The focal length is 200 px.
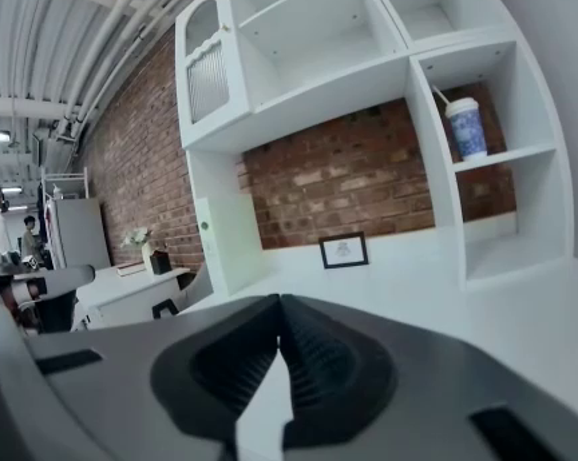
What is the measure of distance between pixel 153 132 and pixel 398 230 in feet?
5.240

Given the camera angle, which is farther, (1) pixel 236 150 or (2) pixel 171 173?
(2) pixel 171 173

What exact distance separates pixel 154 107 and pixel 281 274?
4.742ft

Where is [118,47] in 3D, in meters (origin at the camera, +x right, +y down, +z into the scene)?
(-1.373, -1.379, 0.878)

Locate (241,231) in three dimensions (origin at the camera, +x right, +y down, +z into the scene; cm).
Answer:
(-17.1, 0.7, 71.9)

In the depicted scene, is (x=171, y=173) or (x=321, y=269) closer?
(x=321, y=269)

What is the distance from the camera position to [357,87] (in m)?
0.418

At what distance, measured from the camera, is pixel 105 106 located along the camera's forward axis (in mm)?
1549

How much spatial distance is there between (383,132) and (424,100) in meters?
0.306

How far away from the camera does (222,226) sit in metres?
0.633

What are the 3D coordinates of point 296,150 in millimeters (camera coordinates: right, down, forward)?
(31, -319, 760)

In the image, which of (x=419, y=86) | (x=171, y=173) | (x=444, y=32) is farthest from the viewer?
(x=171, y=173)

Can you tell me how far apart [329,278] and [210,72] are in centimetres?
75.8

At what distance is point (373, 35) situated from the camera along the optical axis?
436 millimetres

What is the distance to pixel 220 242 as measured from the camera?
2.022 feet

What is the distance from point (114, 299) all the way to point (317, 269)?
3.104ft

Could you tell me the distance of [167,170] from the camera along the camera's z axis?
1.138m

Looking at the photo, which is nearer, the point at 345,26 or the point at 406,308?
the point at 406,308

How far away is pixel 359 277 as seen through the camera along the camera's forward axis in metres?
0.581

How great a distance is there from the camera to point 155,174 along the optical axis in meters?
1.209

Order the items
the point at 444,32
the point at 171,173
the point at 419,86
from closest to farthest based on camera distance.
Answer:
1. the point at 419,86
2. the point at 444,32
3. the point at 171,173

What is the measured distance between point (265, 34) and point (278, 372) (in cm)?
88.4

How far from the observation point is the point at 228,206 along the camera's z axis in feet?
2.179
